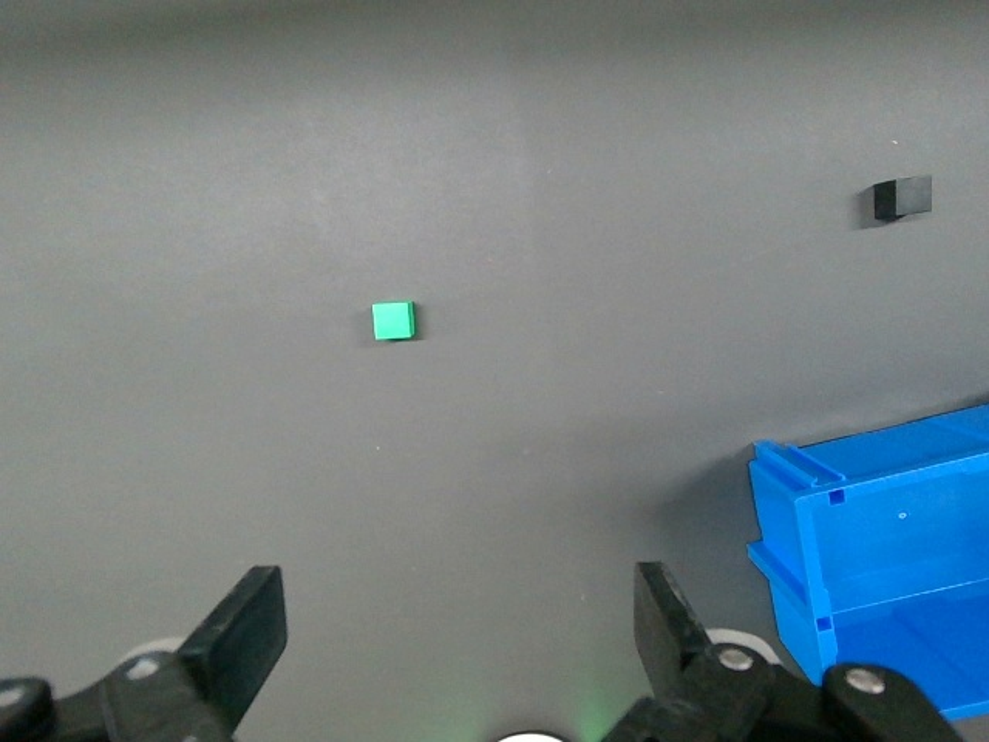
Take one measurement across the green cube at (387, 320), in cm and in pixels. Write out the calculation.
True span ≈ 4.2 cm
Edge pixels: (373, 320), (414, 320)
Span in pixels = 414 - 373 = 41 px
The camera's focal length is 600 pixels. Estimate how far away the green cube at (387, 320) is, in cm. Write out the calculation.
Distance = focal length * true span / span in pixels = 600 * 4.2 / 41 = 61.5 cm
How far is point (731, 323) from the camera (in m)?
0.627
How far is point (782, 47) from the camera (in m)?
0.580
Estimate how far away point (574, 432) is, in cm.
64.7
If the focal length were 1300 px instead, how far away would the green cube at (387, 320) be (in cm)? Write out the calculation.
Distance = focal length * true span / span in pixels = 1300 * 4.2 / 41 = 133.2 cm
